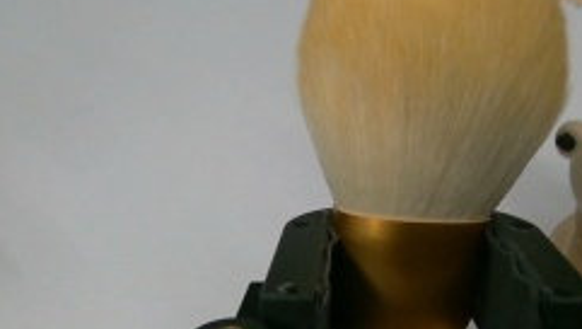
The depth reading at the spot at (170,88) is 337 millimeters.
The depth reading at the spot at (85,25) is 406 millimeters.
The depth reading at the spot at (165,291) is 245 millimeters.
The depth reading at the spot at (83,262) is 269 millimeters.
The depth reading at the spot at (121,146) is 316 millimeters.
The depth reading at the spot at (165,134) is 312 millimeters.
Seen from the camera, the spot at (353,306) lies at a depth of 88 millimeters.
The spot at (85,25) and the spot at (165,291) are 241 millimeters apart.
